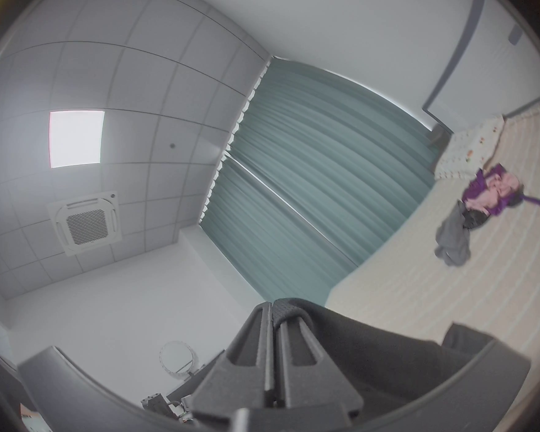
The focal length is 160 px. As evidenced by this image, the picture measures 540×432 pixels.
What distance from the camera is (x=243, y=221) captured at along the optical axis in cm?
257.1

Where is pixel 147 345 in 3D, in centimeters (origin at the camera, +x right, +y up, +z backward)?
(-171.0, -178.2, -145.2)

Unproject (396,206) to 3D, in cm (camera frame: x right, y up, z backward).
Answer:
(134.6, 11.0, -142.1)

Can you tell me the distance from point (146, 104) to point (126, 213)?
146.3cm

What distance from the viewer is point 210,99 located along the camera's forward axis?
5.617ft

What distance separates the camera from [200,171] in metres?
2.45

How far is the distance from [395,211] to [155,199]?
10.274 feet

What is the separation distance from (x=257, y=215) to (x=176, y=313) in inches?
79.26

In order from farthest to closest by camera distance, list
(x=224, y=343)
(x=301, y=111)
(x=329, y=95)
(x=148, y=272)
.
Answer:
(x=148, y=272), (x=224, y=343), (x=301, y=111), (x=329, y=95)

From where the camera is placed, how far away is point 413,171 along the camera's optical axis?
1267 mm

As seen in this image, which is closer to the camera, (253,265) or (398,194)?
(398,194)

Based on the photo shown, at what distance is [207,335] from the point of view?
198.4 cm

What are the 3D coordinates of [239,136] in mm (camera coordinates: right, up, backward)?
(-472, 1244, -2328)

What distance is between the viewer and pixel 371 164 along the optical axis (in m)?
1.49

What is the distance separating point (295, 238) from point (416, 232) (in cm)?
145.7

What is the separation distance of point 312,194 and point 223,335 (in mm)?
2481

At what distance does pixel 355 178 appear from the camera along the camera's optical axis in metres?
1.61

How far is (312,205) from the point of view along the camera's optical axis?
6.343ft

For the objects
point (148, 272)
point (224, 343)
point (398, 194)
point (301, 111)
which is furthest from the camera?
point (148, 272)

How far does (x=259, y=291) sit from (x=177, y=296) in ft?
4.64

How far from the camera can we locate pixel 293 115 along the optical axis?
1.83 meters

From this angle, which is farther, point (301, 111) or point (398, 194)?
point (301, 111)

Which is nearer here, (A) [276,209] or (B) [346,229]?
(B) [346,229]
